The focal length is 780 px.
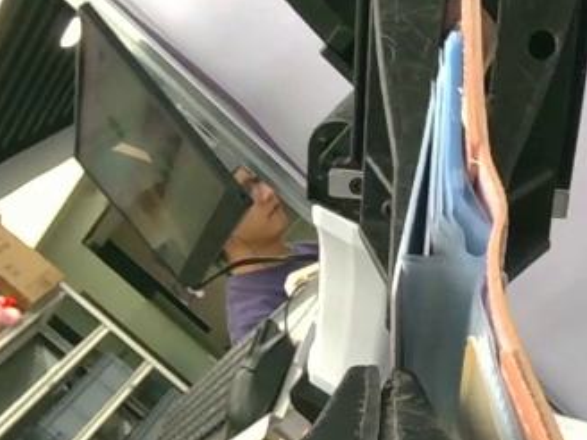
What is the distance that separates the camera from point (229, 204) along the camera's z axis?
2.111 ft

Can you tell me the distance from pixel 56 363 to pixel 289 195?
3.881 metres

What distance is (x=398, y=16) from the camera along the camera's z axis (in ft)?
0.679

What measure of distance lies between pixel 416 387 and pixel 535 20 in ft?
0.388

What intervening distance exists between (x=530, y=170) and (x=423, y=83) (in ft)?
0.158

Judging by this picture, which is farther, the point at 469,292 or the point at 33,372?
the point at 33,372

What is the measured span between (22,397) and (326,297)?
12.812 feet

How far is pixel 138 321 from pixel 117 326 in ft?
0.455

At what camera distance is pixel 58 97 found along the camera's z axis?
4945mm

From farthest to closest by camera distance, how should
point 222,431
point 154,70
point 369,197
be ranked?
point 154,70 → point 222,431 → point 369,197

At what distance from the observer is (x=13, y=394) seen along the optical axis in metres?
4.153

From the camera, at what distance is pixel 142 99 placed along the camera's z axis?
25.49 inches

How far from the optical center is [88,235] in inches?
187.04

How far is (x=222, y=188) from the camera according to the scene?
63.5 cm

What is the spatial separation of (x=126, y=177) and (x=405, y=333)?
697 mm

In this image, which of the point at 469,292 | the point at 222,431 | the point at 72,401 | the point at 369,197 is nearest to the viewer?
the point at 469,292

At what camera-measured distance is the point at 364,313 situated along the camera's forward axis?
454 mm

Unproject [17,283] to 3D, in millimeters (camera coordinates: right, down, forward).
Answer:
(-1423, 343, 4226)

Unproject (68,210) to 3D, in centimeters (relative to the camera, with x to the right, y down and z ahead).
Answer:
(-130.2, -4.4, 478.4)

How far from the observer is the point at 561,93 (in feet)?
0.725

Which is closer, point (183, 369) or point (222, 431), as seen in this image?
point (222, 431)

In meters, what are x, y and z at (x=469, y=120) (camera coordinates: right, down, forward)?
(0.032, -0.018, 0.138)

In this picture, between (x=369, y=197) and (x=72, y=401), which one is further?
(x=72, y=401)
